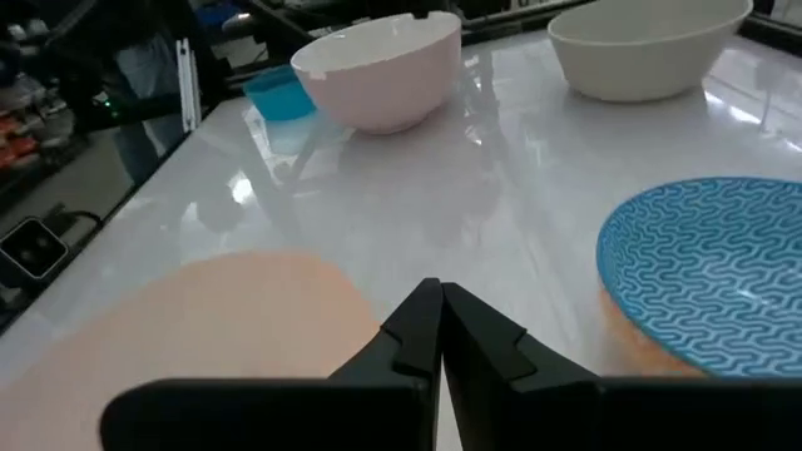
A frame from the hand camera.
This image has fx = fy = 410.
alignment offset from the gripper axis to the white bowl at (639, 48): Right 19.6 cm, up 7.9 cm
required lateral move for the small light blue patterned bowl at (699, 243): Right
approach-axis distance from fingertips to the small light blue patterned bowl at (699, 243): 10.6 cm
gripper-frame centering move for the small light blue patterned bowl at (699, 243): Right 15.0 cm, down 2.9 cm
